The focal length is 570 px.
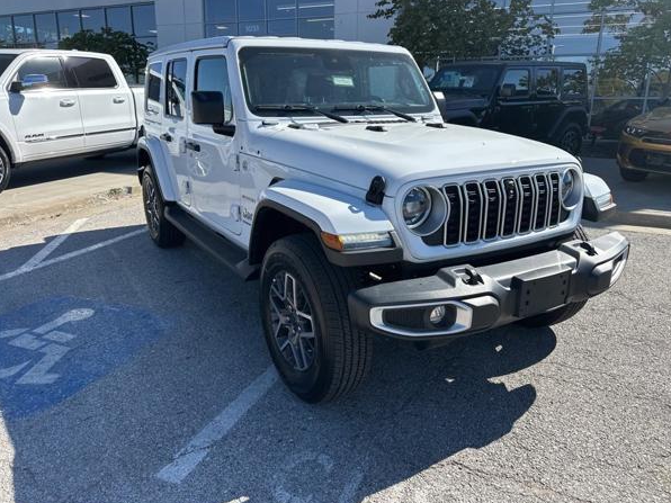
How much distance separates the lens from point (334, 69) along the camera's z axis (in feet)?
13.6

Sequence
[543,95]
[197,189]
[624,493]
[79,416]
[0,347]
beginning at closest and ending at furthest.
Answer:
[624,493] → [79,416] → [0,347] → [197,189] → [543,95]

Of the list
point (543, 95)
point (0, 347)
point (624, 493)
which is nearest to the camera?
point (624, 493)

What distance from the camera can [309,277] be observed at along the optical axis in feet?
9.08

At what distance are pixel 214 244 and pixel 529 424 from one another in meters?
2.56

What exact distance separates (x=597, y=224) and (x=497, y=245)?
442 cm

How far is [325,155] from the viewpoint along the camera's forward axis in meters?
3.08

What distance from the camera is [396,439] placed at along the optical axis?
2.87 metres

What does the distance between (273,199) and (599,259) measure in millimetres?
1729

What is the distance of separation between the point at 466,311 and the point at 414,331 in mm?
244

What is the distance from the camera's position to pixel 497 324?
2679mm

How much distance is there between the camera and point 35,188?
8859 millimetres

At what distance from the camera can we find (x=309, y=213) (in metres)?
2.73

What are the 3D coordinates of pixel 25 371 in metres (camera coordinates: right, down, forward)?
(-1.89, 0.73, 3.50)

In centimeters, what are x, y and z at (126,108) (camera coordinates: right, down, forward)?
(-365, -250, 999)

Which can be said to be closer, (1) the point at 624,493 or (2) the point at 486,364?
(1) the point at 624,493

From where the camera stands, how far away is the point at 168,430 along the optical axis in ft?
9.64

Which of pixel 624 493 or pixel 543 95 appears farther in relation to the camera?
pixel 543 95

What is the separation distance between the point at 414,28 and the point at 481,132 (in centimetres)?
1018

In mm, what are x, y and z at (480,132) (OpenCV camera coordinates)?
(971, -801, 3820)

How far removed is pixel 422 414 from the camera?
3.07 m

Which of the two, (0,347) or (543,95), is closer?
(0,347)

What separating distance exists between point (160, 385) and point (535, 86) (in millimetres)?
8845
